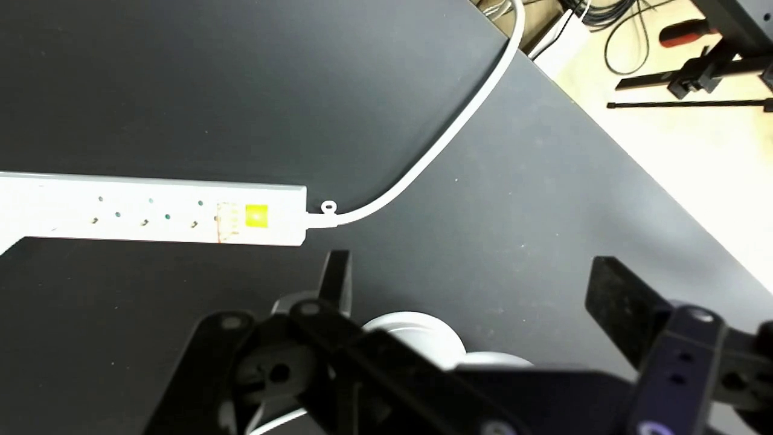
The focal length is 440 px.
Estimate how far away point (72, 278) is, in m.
0.42
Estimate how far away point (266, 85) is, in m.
0.40
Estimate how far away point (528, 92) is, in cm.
42.0
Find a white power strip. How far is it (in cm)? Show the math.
Pixel: (57, 206)
Endpoints: (153, 179), (153, 240)
Span in the image = 240 − 179 = 61 px
Actual span ≈ 5.4 cm
Depth = focal length × actual span / span in the image = 440 × 5.4 / 61 = 39.0 cm
